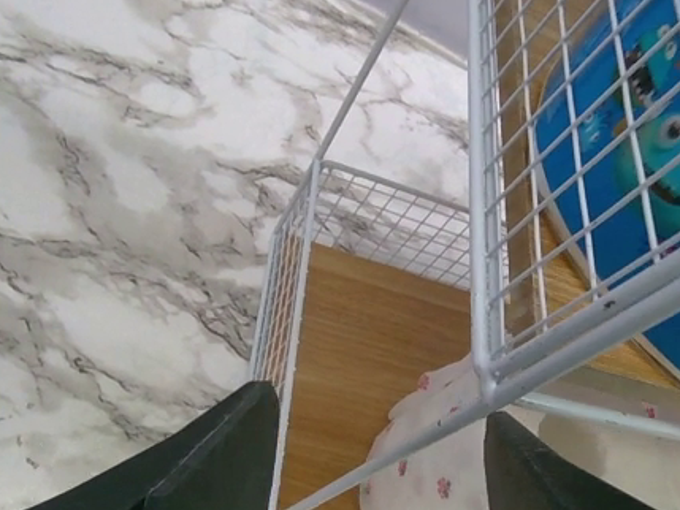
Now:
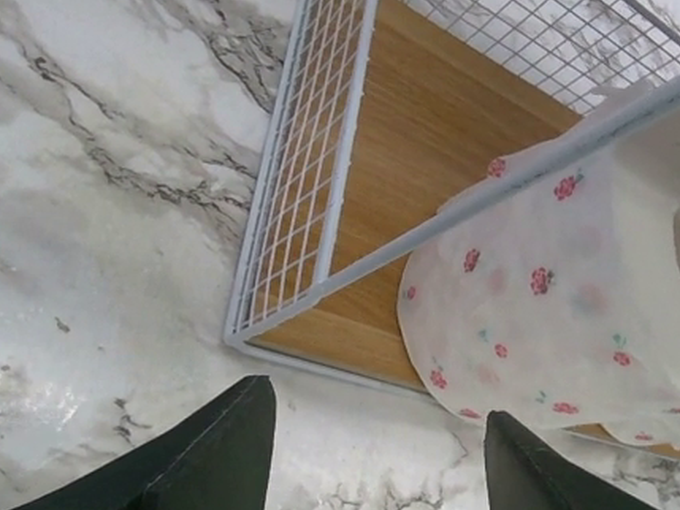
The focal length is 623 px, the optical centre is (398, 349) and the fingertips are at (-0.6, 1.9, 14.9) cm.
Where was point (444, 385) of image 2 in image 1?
out of view
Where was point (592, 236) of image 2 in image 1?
[470, 455]
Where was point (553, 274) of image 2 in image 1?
[450, 483]
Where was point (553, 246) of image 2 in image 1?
[448, 461]
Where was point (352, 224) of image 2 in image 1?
[317, 438]
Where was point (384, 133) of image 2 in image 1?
[339, 360]
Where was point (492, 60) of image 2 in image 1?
[427, 279]
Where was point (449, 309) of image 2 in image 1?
[392, 505]
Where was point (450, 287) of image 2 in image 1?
[391, 487]
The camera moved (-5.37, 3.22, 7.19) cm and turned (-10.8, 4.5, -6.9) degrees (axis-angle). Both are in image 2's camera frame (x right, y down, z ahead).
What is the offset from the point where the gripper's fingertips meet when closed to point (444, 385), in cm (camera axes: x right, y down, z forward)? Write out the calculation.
Same point in image 1: out of view, so can't triangulate
Estimated depth ~ 26.8 cm
Right of the camera = (x - centre x) * depth / focal length = (444 - 398) * 26.8 / 623 = 2.0 cm
Down from the camera = (y - centre y) * depth / focal length = (385 - 349) * 26.8 / 623 = 1.5 cm
From the fingertips = (right, down, depth) - fingertips = (2.0, 1.5, 26.8) - (-0.6, 1.9, 14.9) = (2.6, -0.4, 11.9) cm
Would closing now pinch that exact spot? no
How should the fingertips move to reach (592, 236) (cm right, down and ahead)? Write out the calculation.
Same point in image 1: (470, 455)
Lens distortion: small
With the camera's turn undone = (470, 455) rotated by (10.8, -4.5, 6.9) degrees = (414, 341)
Disparity in x = 414 - 592 = -178 px
Pixels from centre = 414 - 398 = 16 px
Depth = (focal length * move right - pixels from centre * move ahead) / disparity = (623 * (-5.37) - 16 * 7.19) / (-178) = (-3345.51 - 115.04) / (-178) = -3460.55 / (-178) = 19.4 cm
Right of the camera = (x - centre x) * depth / focal length = (592 - 398) * 19.4 / 623 = 6.0 cm
Down from the camera = (y - centre y) * depth / focal length = (236 - 349) * 19.4 / 623 = -3.5 cm
From the fingertips = (right, down, depth) - fingertips = (6.0, -3.5, 19.4) - (-0.6, 1.9, 14.9) = (6.6, -5.4, 4.5) cm
Would closing now pinch that exact spot? no
